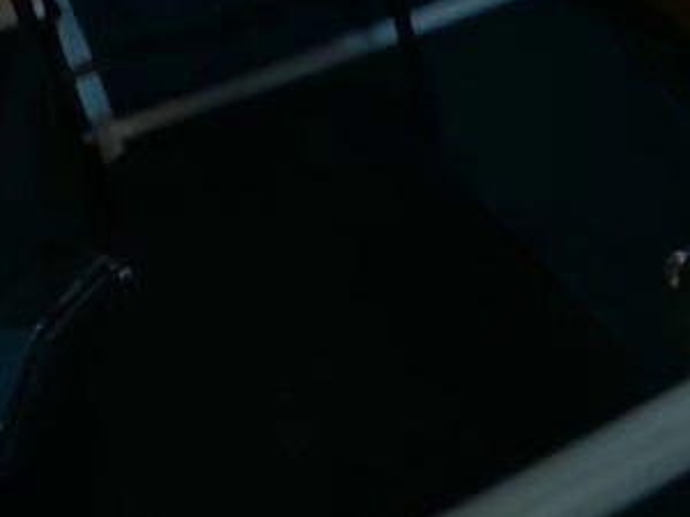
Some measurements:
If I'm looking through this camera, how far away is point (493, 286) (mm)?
The camera is 959 mm from point (493, 286).
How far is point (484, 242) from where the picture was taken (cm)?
It's about 98.8 cm away.
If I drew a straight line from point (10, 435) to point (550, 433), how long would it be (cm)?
83.8 cm or so.
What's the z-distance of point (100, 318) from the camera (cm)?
It's about 9.5 cm away.
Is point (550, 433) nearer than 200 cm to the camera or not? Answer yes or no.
Yes
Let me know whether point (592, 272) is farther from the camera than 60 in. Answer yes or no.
No
